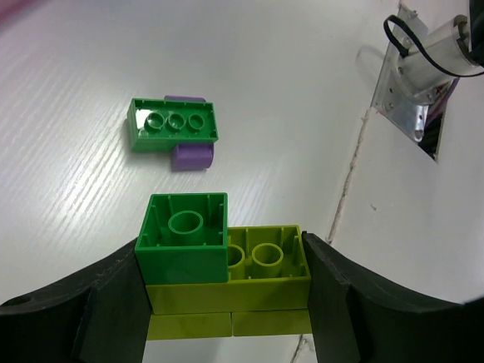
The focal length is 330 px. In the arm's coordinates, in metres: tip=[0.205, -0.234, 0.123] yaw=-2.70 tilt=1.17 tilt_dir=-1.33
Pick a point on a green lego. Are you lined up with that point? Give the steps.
Green lego: pixel (184, 237)
Going straight down, the gripper lands at: (230, 240)
Offset right in the picture: about -0.025 m
Offset up in the picture: about -0.002 m
Picture right, in the arm's axes = (cos(yaw), sin(yaw)) = (cos(-2.70), sin(-2.70)) = (-0.904, -0.427)
Picture up, in the arm's axes = (-sin(yaw), cos(yaw)) = (0.427, -0.904)
Move = offset right * picture right + offset up * picture up = -0.025 * (-0.904, -0.427) + (-0.002) * (0.427, -0.904) = (0.022, 0.012) m
Target = tip + move = (0.205, -0.234) + (0.022, 0.012) = (0.227, -0.222) m
Distance to move = sqrt(0.022^2 + 0.012^2) = 0.025 m
Lined up (within 0.02 m)? 0.025 >= 0.02, so no
